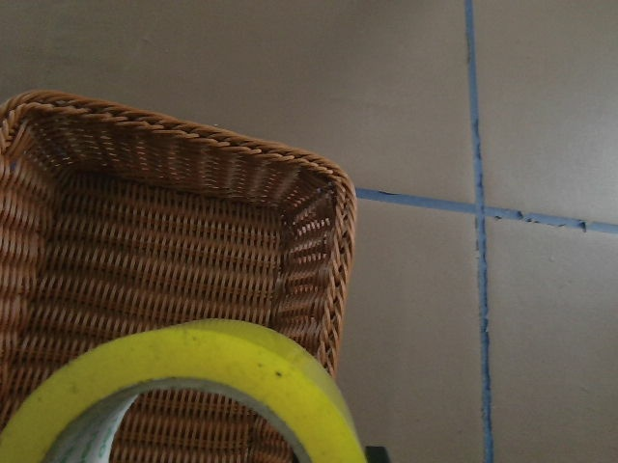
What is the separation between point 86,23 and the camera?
379mm

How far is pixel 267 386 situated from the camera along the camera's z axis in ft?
0.383

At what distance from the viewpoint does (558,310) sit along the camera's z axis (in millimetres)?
442

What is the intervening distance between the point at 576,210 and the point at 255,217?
34.2 cm

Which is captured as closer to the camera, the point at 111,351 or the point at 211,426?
the point at 111,351

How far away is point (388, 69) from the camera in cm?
44.8

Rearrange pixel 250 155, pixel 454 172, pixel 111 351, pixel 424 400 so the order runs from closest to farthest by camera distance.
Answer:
pixel 111 351, pixel 250 155, pixel 424 400, pixel 454 172

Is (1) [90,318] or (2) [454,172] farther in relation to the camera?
(2) [454,172]

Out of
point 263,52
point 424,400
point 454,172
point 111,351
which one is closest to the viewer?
point 111,351

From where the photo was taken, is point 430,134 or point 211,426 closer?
point 211,426

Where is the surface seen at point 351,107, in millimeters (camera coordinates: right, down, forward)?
(41, -121, 429)

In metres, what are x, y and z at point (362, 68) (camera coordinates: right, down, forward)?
(0.052, -0.162, 0.441)

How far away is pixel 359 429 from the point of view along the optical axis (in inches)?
14.52

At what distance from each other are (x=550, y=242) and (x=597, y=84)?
21.3 cm

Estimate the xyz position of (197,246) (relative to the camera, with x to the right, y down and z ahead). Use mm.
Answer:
(-90, 10, 361)

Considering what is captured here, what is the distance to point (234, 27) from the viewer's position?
1.359 feet

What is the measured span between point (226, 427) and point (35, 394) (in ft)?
0.787

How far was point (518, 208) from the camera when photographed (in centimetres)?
45.4

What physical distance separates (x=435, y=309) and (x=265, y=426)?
0.596 ft

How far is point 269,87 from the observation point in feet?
1.349

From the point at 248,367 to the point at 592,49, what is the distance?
597 millimetres

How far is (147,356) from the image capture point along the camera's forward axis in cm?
11.8

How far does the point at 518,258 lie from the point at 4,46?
49.0cm
